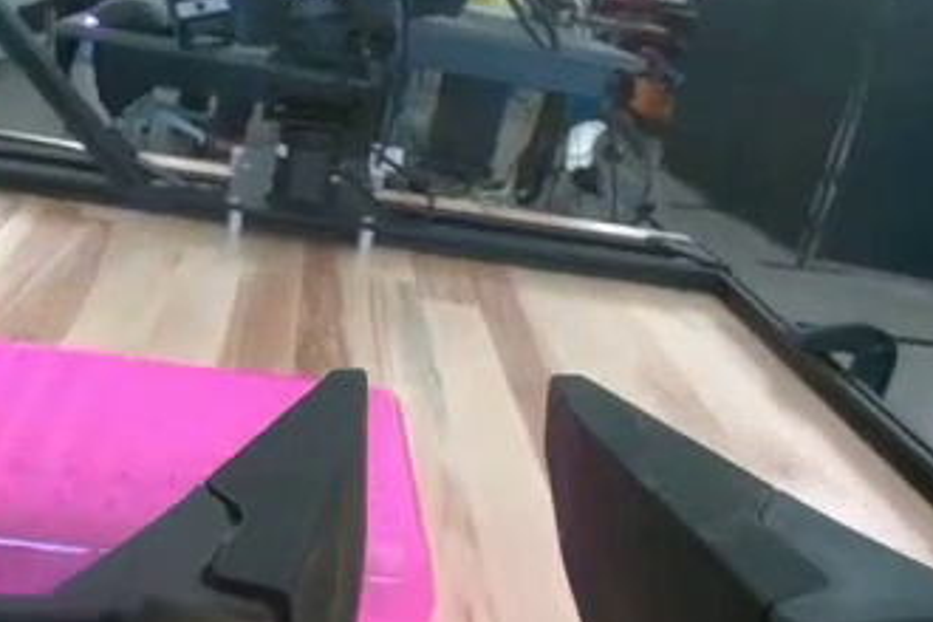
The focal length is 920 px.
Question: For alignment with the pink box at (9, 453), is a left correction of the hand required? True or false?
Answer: true

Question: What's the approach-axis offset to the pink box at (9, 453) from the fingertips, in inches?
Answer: 6.4

